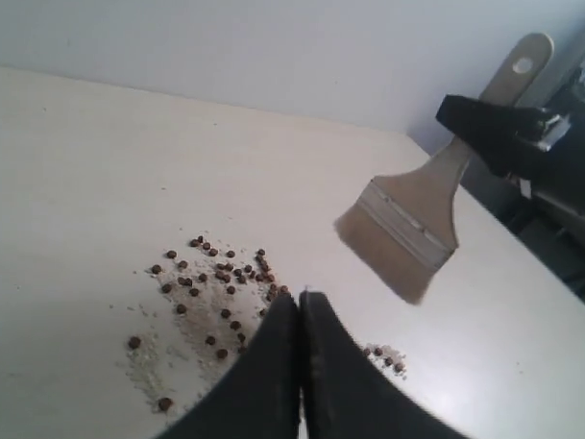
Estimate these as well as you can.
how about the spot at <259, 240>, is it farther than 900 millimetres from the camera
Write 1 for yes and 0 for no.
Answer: 0
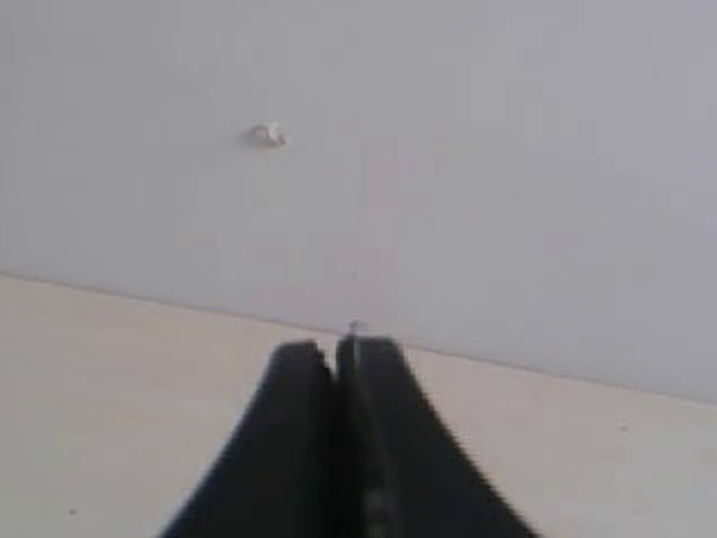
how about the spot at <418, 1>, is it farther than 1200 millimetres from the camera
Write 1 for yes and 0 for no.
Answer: 0
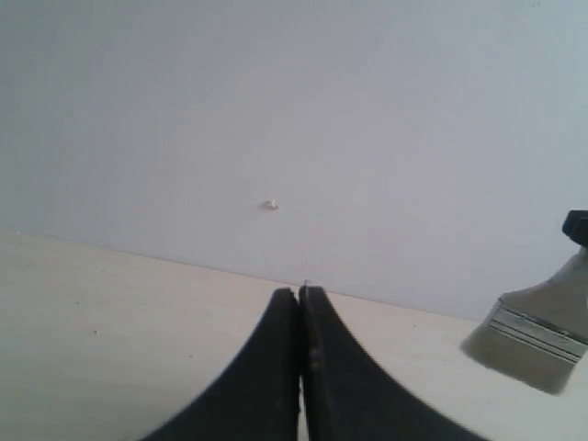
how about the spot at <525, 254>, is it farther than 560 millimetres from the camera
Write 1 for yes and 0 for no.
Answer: 1
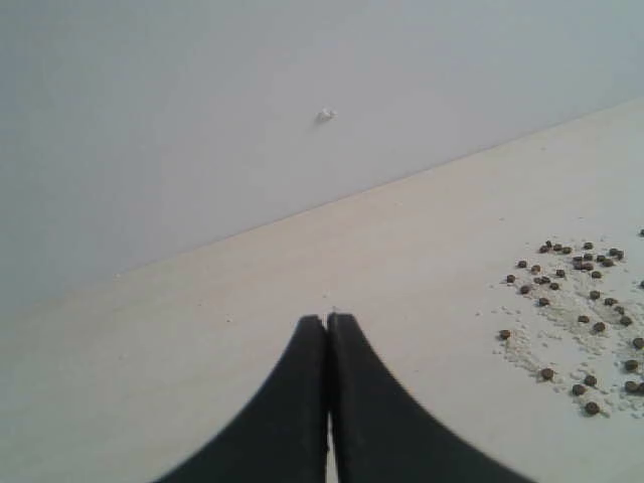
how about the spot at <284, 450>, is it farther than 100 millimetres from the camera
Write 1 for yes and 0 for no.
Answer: 0
